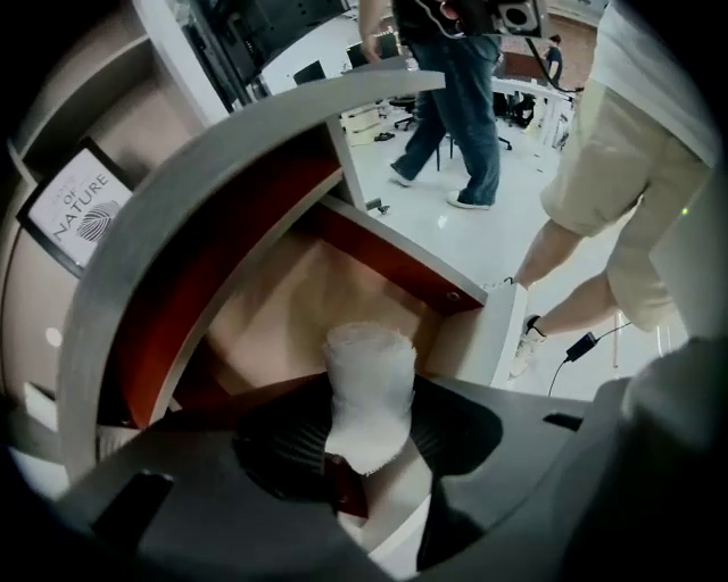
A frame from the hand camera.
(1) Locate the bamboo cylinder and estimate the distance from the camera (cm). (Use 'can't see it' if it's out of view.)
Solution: can't see it
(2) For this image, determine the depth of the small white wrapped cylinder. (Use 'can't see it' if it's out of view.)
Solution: 6.2 cm
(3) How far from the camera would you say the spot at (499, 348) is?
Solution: 7.8 cm
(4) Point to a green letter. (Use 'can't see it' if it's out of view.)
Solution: can't see it
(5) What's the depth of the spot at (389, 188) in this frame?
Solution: 108.9 cm
